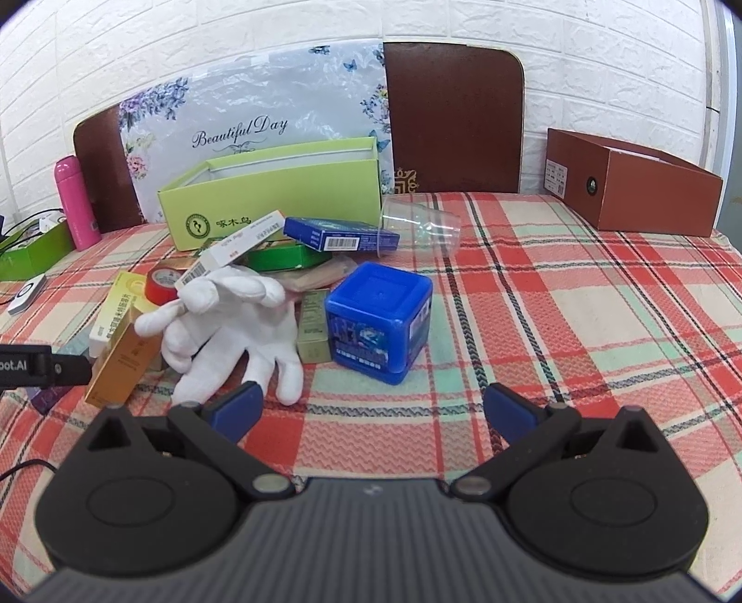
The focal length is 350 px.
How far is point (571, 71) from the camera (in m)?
0.409
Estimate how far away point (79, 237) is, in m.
0.499
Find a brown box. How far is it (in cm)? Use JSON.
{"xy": [636, 186], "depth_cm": 33.3}
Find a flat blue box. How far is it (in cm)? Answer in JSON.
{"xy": [341, 234], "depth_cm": 29.6}
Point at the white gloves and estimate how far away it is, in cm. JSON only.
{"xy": [232, 325], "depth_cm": 22.4}
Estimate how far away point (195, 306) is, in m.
0.169
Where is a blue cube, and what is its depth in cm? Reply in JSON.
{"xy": [380, 320], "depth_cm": 19.4}
